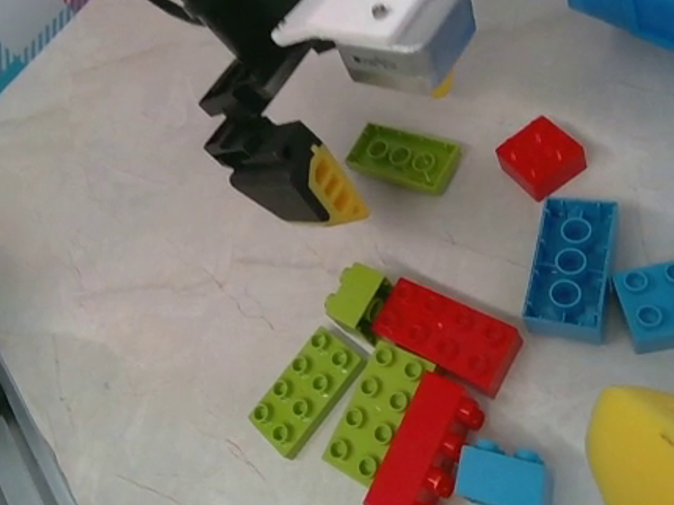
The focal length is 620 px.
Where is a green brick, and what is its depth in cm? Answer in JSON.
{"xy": [303, 396], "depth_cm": 32.0}
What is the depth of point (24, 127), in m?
0.617
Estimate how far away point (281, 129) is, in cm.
28.1
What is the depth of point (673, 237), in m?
0.285
